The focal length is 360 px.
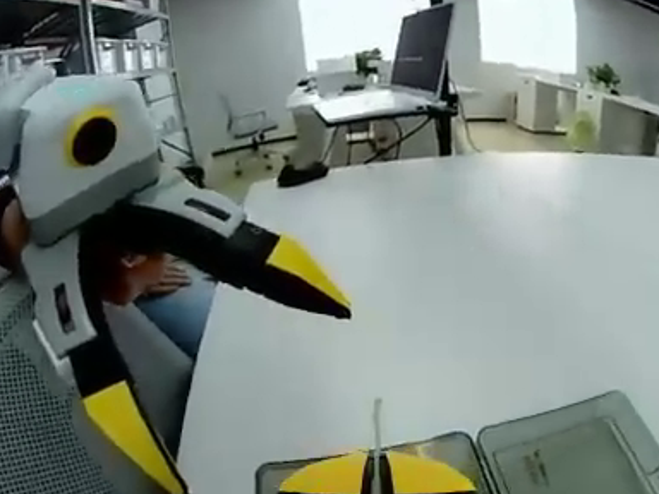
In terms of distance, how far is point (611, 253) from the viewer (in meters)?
0.358

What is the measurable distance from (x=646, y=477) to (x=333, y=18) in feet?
15.090

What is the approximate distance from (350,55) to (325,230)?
2.501m

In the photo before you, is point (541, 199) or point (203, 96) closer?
point (541, 199)

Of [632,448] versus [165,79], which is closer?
[632,448]

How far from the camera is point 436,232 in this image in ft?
1.475

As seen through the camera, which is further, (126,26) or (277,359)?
(126,26)

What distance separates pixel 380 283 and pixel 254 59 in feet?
14.348

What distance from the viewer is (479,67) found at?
400.0cm

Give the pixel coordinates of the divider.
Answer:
[374,467]

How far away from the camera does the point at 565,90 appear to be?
3.240 meters

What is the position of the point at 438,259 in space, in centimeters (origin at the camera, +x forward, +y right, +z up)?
(39.5, 12.2, -1.3)

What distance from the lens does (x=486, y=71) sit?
4.004 metres

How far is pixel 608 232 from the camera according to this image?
0.401 metres

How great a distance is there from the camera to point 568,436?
0.158m

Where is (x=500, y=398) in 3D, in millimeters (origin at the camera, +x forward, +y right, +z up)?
(223, 123, -108)

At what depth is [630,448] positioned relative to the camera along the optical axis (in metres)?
0.137

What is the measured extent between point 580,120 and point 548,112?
0.672 meters
